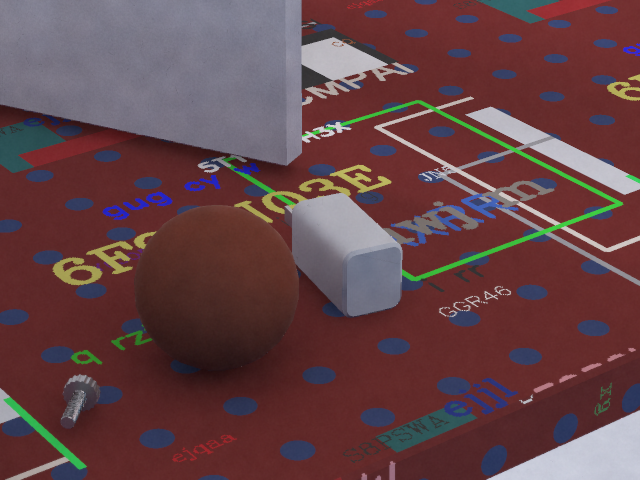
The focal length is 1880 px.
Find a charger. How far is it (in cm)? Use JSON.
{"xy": [346, 254], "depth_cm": 67.2}
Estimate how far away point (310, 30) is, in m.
0.939
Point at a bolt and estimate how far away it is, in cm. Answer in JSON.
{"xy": [78, 398], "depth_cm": 62.2}
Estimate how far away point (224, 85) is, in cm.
78.3
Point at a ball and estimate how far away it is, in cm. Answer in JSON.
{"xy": [216, 287], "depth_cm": 61.9}
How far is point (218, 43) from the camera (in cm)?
77.6
